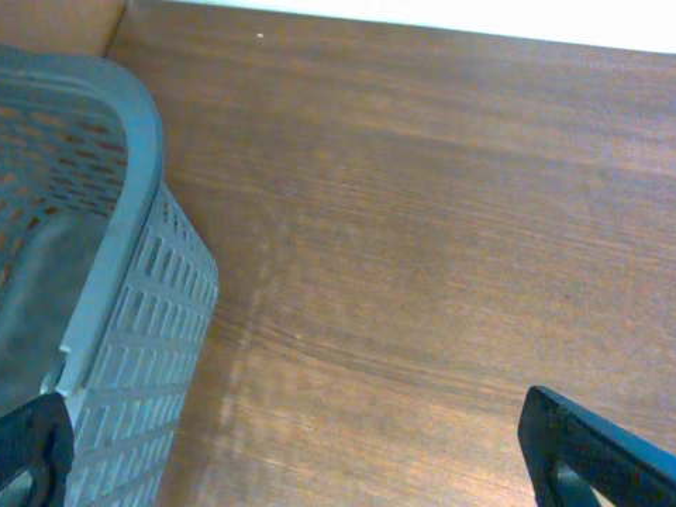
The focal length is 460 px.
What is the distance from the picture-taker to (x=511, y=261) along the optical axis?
48.6 centimetres

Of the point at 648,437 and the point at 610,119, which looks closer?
the point at 648,437

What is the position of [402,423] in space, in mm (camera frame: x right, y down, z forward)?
(61, 164, 448)

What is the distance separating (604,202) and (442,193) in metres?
0.164

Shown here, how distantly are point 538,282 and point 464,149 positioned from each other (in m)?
0.164

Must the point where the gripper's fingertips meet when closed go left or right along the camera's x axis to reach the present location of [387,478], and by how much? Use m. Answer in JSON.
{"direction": "right", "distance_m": 0.056}

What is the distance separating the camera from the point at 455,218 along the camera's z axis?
1.650ft

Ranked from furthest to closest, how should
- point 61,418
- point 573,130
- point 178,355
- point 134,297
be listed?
point 573,130 → point 178,355 → point 134,297 → point 61,418

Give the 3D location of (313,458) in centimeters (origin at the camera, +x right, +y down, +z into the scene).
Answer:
(-2.5, 20.0, 44.3)

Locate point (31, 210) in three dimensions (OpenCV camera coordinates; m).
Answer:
(-0.343, -0.048, 0.482)

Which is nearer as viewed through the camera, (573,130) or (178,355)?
(178,355)

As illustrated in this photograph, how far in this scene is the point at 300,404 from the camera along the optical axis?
45.8 cm

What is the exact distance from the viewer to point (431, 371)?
1.510 feet

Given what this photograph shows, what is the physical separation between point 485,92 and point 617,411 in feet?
1.177

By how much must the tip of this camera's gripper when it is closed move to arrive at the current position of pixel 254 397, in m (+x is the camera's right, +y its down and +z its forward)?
(-0.077, 0.114, 0.368)

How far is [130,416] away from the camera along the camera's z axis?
1.007 ft

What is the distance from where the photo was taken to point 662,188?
19.62 inches

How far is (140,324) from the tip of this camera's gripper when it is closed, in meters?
0.217

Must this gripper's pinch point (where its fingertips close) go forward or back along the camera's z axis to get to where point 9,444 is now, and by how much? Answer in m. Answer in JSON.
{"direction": "back", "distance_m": 0.022}

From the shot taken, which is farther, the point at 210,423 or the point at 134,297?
the point at 210,423

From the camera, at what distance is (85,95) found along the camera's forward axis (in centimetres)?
25.2

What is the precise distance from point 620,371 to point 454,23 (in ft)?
1.389

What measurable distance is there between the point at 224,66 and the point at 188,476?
0.485 meters

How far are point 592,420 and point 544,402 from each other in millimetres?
11

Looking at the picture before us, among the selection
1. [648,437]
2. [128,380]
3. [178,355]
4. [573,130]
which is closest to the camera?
[128,380]

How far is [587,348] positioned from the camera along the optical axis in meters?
0.458

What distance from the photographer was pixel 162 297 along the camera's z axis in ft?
1.017
